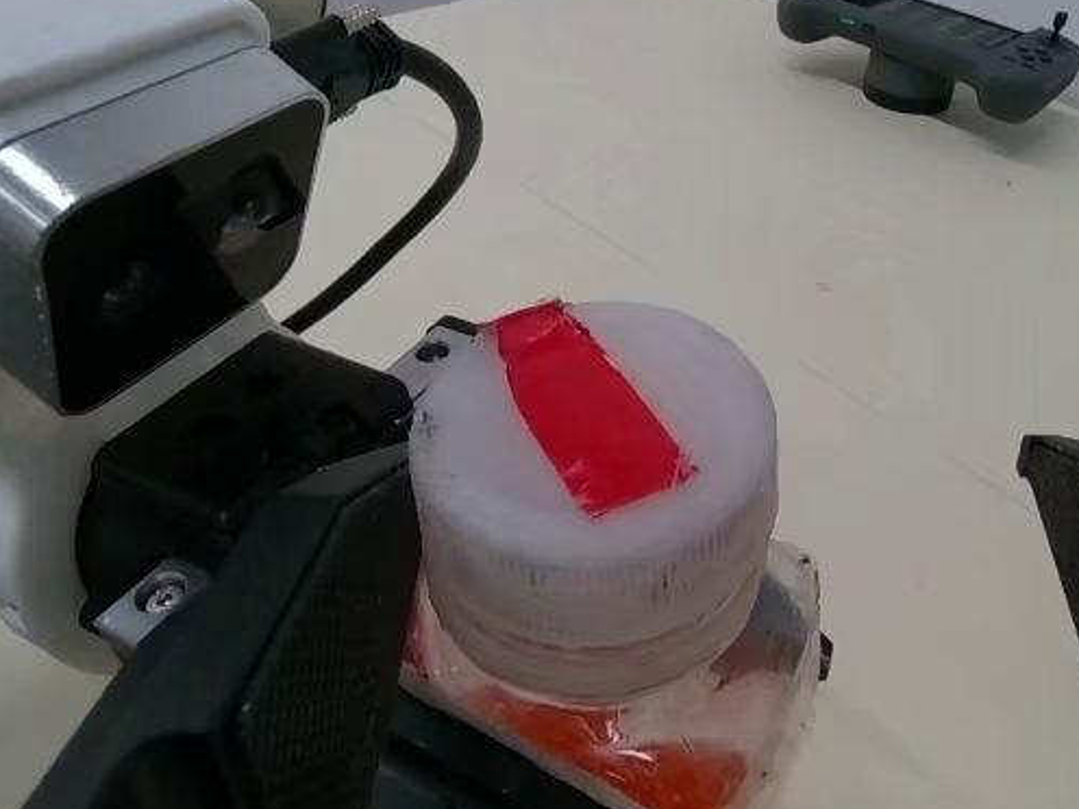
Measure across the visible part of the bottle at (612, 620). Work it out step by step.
True size: about 6.1 cm
Opposite edges: (609, 805), (619, 303)
Size in pixels = sqrt((619 - 609)^2 + (805 - 303)^2) = 502 px
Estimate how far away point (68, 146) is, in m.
0.086
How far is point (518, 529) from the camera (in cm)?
8.4
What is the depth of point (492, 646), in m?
0.095
